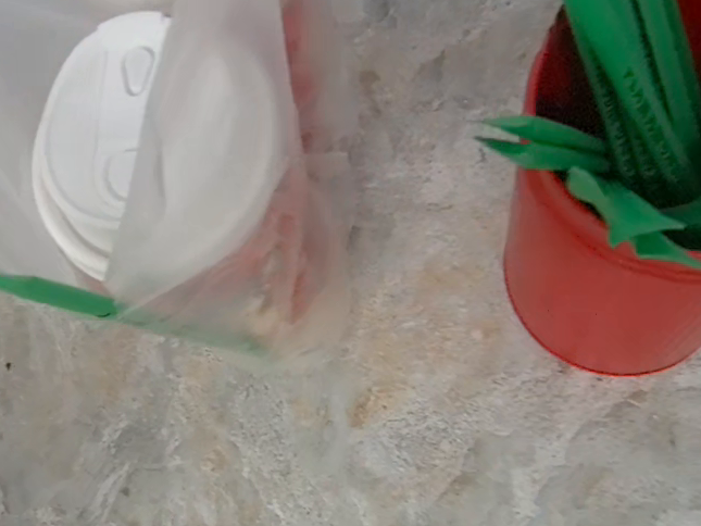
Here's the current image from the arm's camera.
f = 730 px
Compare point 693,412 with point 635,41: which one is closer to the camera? That would be point 635,41.
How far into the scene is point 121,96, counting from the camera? I'd say 0.241 meters.
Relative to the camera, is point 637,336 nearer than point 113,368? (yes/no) yes
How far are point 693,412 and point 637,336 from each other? That's roughly 0.073 meters.
